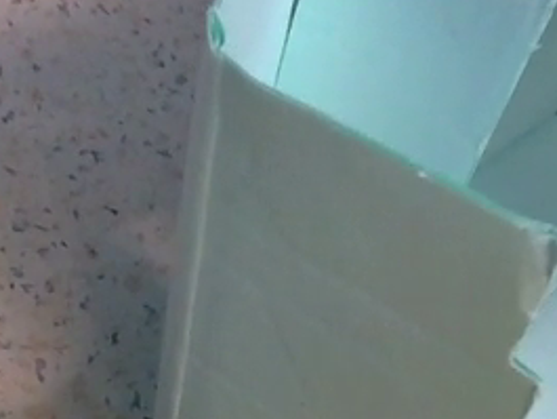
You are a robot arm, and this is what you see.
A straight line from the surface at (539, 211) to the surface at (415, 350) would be 0.162 m long.
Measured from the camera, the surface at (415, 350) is 0.093 m away.
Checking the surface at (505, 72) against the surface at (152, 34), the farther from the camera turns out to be the surface at (152, 34).
